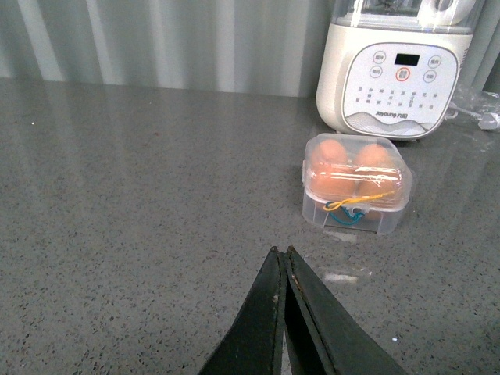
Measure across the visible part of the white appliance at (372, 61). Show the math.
Actual span ≈ 19.5 cm
Edges: (324, 55), (458, 72)
Span in pixels = √((458 - 324)² + (72 - 55)²) = 135 px
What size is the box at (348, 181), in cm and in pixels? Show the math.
Actual span ≈ 10.3 cm
Edges: (302, 176), (411, 189)
Span in pixels = √((411 - 302)² + (189 - 176)²) = 110 px
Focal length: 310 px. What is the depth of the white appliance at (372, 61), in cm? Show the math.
Distance = focal length · actual span / span in pixels = 310 · 19.5 / 135 = 44.8 cm
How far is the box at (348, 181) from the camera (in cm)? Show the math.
Distance = focal length · actual span / span in pixels = 310 · 10.3 / 110 = 29.0 cm
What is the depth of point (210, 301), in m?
0.24
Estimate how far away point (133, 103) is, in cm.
65.3
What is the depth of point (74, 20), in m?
0.71
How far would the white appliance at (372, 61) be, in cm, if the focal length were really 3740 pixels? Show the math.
Distance = focal length · actual span / span in pixels = 3740 · 19.5 / 135 = 540.2 cm
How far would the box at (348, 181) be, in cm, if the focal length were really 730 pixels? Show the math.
Distance = focal length · actual span / span in pixels = 730 · 10.3 / 110 = 68.4 cm
